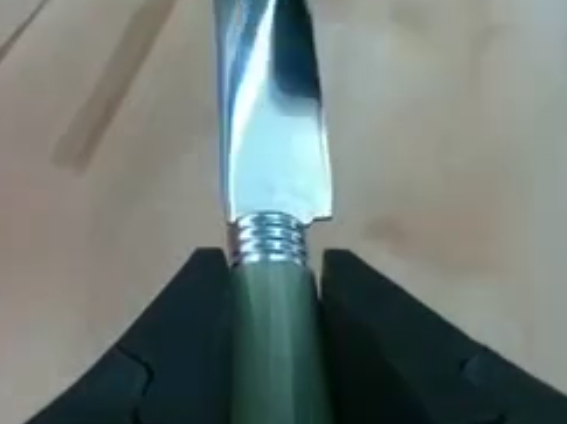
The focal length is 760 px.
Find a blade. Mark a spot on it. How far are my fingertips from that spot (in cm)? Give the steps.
Where the fingertips would meet: at (275, 283), depth ≈ 11.0 cm
Blade: at (274, 133), depth ≈ 12.1 cm
Forward = object depth - fingertip depth = 12.1 - 11.0 = 1.1 cm
Right of the fingertips ≈ 0.1 cm
Down from the fingertips ≈ -2.2 cm
Total distance = sqrt(forward^2 + right^2 + down^2) = sqrt(1.1^2 + 0.1^2 + (-2.2)^2) = 2.5 cm
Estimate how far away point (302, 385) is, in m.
0.088
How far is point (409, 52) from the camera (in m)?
0.323
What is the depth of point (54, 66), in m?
0.263
